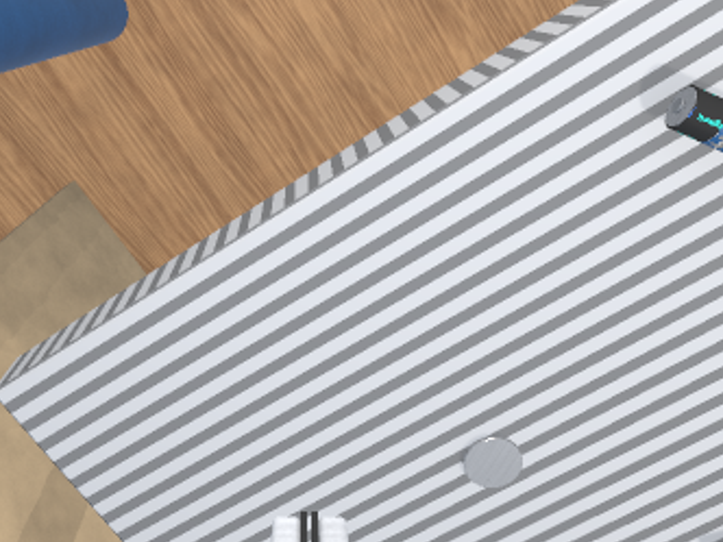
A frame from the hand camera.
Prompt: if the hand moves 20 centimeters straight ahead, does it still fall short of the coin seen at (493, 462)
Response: No.

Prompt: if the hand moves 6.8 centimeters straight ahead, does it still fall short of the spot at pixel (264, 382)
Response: Yes.

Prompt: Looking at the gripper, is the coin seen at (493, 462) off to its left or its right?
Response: Right.

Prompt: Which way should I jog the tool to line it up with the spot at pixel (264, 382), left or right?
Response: Left.

